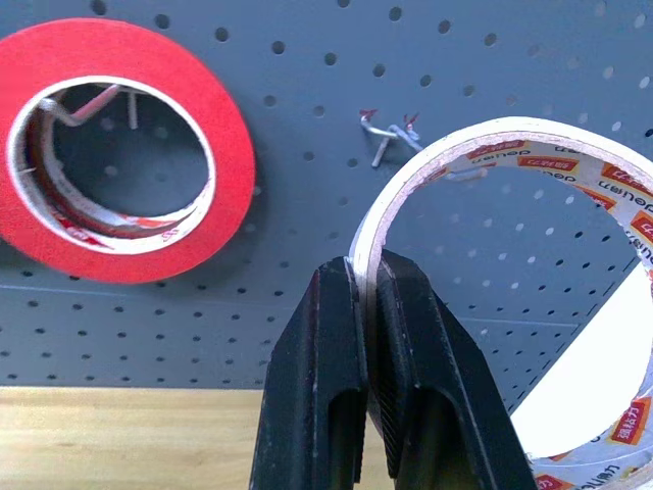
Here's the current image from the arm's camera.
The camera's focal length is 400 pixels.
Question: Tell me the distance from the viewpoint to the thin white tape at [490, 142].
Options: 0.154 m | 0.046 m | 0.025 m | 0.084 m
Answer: 0.084 m

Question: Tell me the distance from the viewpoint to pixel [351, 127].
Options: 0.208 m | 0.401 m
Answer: 0.208 m

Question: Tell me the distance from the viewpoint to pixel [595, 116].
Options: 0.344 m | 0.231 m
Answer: 0.231 m

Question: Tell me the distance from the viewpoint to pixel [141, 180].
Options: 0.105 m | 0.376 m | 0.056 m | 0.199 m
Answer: 0.199 m

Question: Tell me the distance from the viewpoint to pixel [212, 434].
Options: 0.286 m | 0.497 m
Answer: 0.286 m

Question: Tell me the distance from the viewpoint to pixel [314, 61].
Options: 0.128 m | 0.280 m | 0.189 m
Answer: 0.189 m

